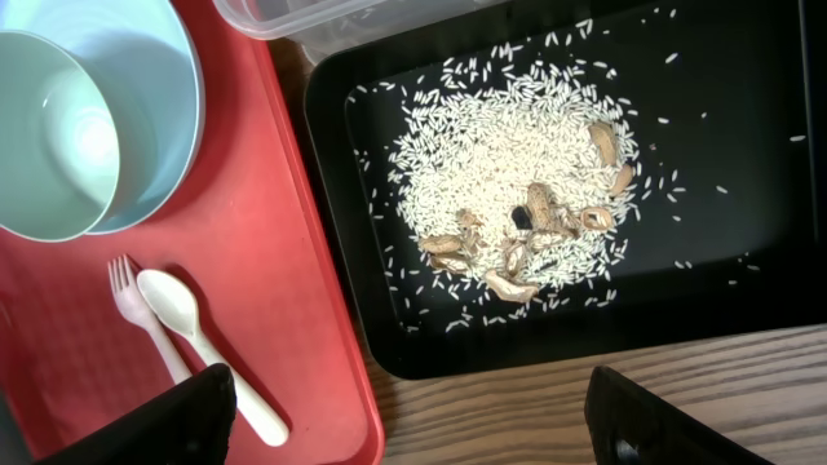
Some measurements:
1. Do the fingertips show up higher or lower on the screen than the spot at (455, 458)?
Higher
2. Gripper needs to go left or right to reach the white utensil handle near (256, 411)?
Left
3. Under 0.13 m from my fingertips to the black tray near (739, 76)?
No
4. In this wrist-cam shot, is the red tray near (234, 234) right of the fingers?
No
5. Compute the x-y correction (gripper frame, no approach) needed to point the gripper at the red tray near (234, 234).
Left: 0.121 m, down: 0.049 m
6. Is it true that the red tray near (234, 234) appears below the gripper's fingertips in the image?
No
